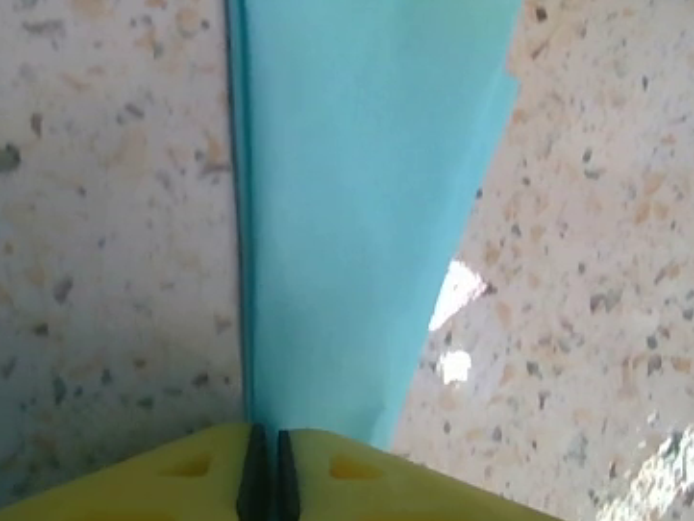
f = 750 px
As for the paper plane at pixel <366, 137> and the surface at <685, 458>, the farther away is the surface at <685, 458>.
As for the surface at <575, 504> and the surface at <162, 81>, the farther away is the surface at <575, 504>.
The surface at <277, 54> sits 9cm from the camera.
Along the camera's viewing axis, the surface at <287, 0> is 9cm out.
